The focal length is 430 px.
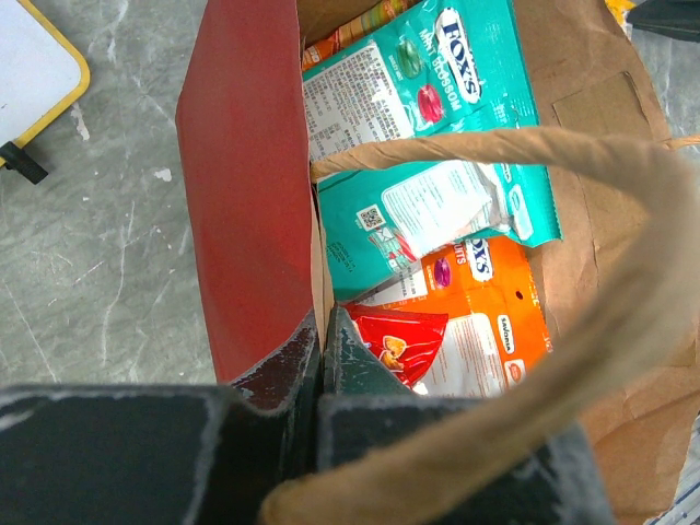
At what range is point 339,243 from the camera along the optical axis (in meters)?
0.237

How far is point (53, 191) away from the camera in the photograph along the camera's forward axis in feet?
1.099

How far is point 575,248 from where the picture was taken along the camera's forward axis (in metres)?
0.246

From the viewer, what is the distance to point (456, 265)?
10.08 inches

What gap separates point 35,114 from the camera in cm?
31.3

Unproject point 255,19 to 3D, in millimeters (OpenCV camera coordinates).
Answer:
(-34, -90, 156)

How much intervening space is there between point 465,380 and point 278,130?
0.171 m

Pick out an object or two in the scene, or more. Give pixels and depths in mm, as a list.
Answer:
- paper bag (246,186): 191 mm

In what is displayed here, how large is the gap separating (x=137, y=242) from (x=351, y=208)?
215mm

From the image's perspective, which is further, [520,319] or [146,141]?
[146,141]

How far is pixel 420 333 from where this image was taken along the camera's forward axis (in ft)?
0.730

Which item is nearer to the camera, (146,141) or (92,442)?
(92,442)

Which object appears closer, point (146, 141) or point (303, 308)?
point (303, 308)

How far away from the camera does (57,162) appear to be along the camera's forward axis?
0.339m

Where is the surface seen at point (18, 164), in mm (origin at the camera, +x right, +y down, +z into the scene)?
(-237, -72, 303)

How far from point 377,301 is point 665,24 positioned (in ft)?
1.644

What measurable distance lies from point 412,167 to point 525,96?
6.2cm

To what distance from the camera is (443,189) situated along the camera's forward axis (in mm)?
214
